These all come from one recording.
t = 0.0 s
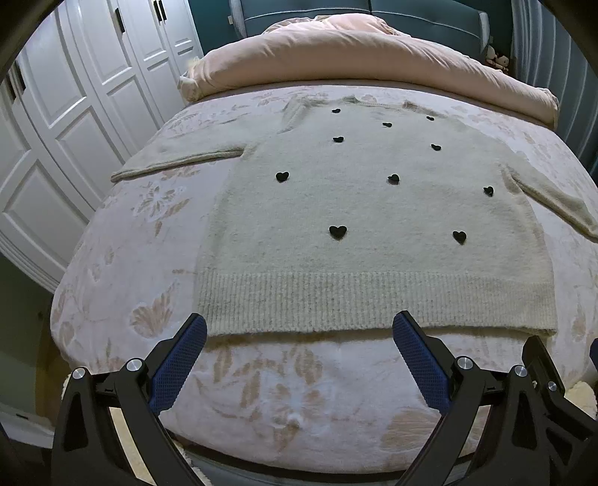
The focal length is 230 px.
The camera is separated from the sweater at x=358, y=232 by 27.4 cm.
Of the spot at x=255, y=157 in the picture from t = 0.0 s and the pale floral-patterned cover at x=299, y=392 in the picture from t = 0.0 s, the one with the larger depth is the spot at x=255, y=157 in the picture from t = 0.0 s.
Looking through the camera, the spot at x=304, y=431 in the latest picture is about 16.2 cm away.
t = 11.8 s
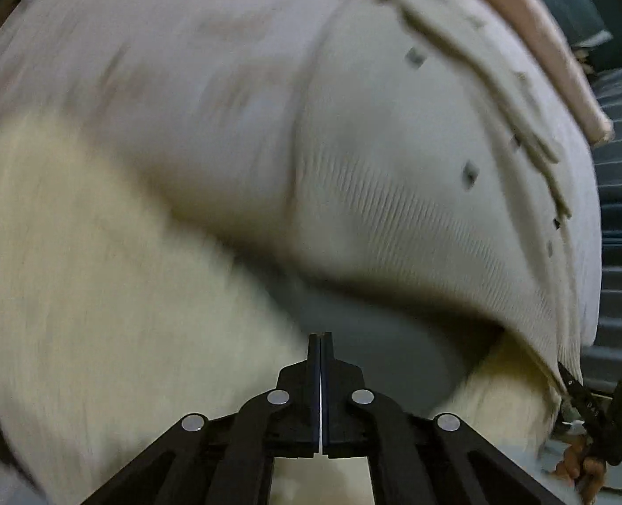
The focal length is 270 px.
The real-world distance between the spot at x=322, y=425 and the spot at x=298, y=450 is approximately 1.1 cm.
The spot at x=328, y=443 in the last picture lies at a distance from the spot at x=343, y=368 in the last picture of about 3.5 cm.
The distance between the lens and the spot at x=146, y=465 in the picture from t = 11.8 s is 4.2 cm.
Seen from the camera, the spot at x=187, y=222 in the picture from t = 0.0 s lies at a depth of 31.7 cm.
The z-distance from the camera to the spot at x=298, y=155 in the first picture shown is 37.5 cm.
